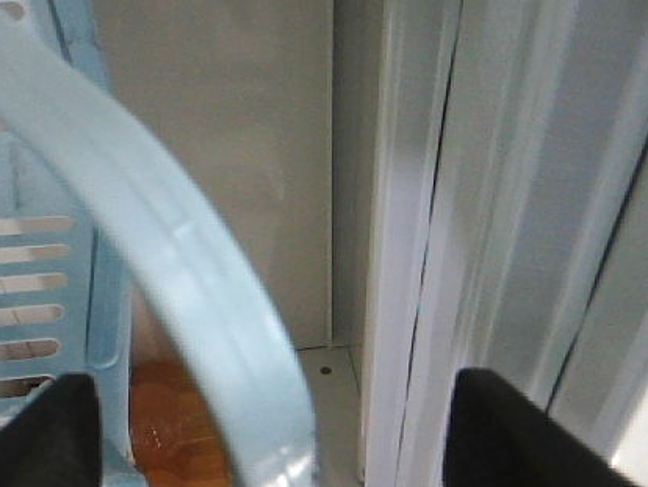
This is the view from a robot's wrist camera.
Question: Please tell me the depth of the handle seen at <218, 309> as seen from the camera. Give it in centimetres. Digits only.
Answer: 9.0

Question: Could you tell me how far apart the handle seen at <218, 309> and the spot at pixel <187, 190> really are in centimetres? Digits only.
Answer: 1.5

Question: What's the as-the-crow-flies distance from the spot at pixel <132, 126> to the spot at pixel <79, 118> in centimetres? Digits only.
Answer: 0.7

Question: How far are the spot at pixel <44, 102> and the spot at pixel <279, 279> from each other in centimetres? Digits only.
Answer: 53.5

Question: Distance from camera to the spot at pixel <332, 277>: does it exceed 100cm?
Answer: No

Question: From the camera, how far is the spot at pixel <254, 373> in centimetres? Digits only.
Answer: 9.1

